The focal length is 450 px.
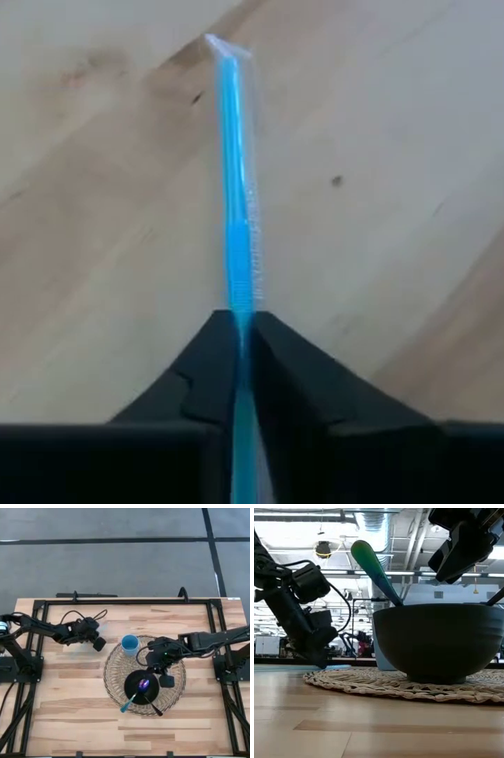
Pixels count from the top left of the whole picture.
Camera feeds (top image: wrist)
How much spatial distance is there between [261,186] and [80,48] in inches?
2.90

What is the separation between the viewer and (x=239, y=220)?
12.2cm

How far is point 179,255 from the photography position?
0.388ft

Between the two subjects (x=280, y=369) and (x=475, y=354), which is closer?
(x=280, y=369)

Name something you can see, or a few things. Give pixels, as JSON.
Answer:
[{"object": "clear wrapper", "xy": [234, 182]}]

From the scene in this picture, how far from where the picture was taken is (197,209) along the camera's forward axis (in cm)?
12.3

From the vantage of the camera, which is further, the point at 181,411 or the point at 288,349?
the point at 288,349

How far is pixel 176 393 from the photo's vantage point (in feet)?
0.214

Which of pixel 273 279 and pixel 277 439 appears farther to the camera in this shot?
pixel 273 279

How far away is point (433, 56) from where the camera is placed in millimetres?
145

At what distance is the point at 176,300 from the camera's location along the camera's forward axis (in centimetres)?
11.4

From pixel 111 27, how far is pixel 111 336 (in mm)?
99

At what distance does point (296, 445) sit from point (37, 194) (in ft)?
0.313

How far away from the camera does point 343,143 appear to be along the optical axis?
132mm

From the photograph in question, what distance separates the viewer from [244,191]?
0.125m

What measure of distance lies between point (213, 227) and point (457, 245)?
6.4 cm

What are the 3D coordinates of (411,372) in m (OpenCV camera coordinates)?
(0.038, 0.029, 0.113)

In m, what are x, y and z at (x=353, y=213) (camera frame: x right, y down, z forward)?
(0.027, -0.010, 0.126)
